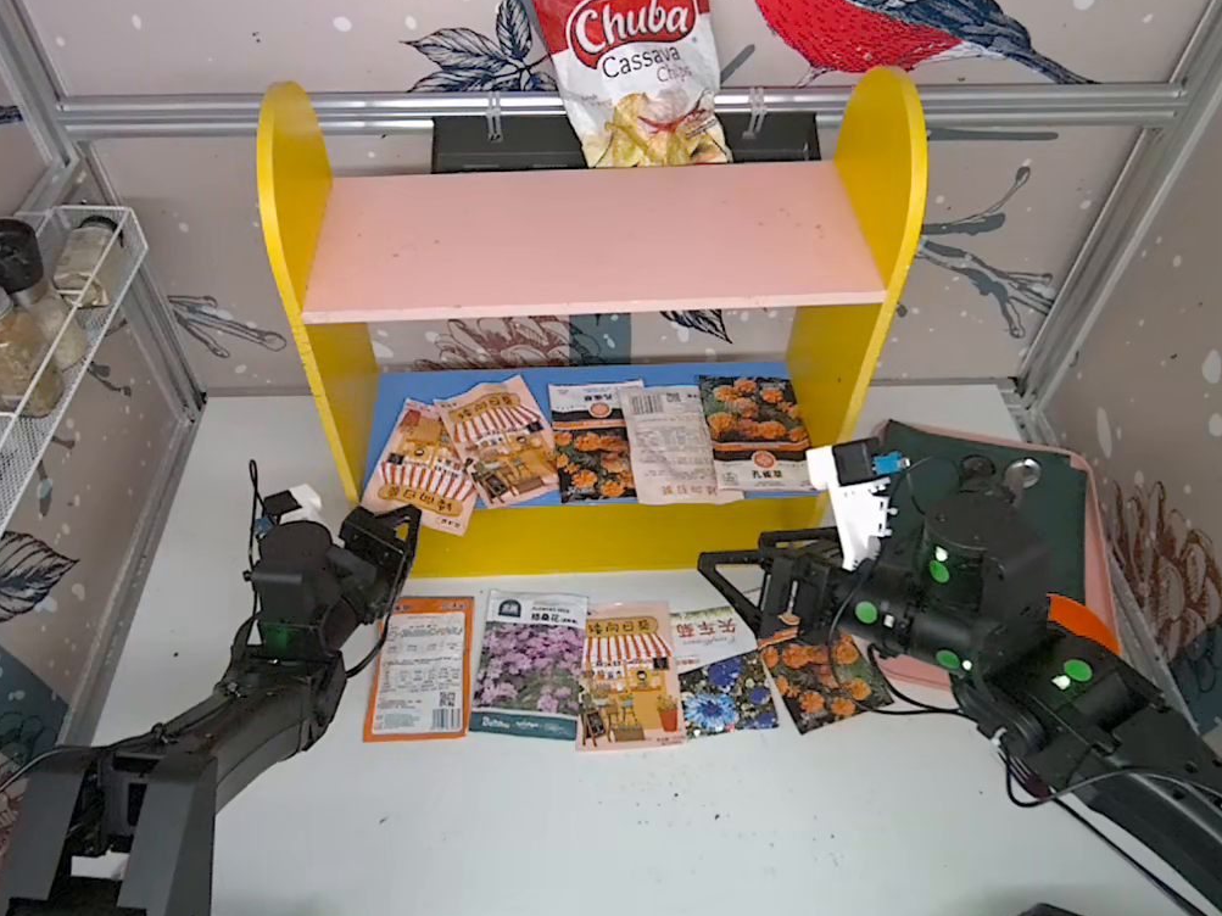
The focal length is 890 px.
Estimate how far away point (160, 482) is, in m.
1.209
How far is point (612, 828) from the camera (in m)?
0.854
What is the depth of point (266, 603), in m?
0.690
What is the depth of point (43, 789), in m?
0.465
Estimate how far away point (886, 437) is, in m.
1.163
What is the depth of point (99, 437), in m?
1.079
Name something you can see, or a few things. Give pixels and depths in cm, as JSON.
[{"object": "silver lid spice jar", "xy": [1, 352], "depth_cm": 72.5}]
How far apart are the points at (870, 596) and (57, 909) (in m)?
0.516
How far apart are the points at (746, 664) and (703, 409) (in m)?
0.287
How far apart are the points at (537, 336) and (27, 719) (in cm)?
75.1
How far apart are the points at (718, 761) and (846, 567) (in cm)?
35.6
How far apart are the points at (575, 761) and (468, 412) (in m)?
0.395
